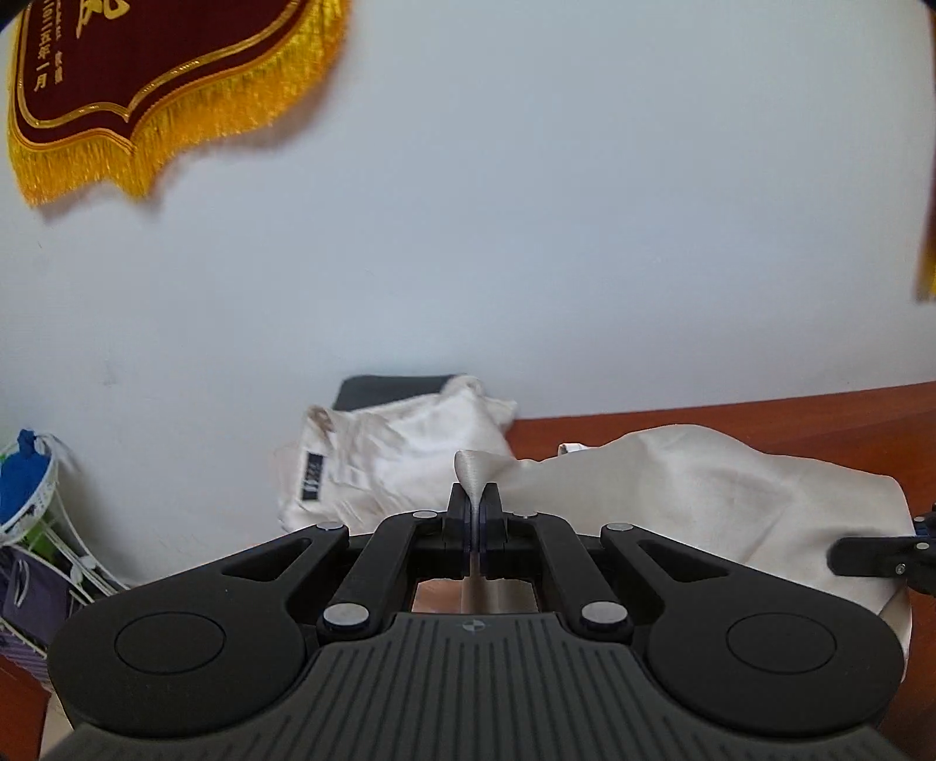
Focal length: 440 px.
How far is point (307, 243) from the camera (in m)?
0.483
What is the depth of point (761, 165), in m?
0.439
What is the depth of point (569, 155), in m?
0.441
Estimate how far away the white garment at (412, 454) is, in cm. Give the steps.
Physical size ≈ 21.7 cm
Edges: (290, 480), (503, 435)
Size in the image = √((503 − 290)² + (480 − 435)²) = 218 px
Depth = focal length × physical size ÷ size in the image = 440 × 21.7 ÷ 218 = 43.8 cm
